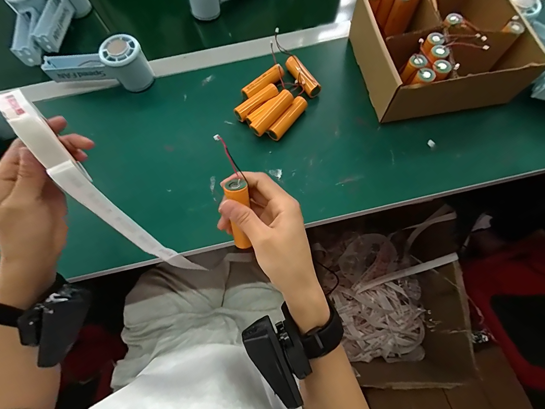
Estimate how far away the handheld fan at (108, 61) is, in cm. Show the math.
Endpoints: (43, 58), (154, 72)
Physical size ≈ 17.2 cm
Size in the image = √((154 - 43)² + (72 - 58)²) = 112 px
Focal length ≈ 260 px
Distance = focal length · physical size / size in the image = 260 · 17.2 / 112 = 39.9 cm
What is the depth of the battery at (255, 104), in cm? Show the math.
Endpoints: (236, 117), (275, 85)
Physical size ≈ 7.6 cm
Size in the image = √((275 - 236)² + (117 - 85)²) = 50 px
Distance = focal length · physical size / size in the image = 260 · 7.6 / 50 = 39.5 cm
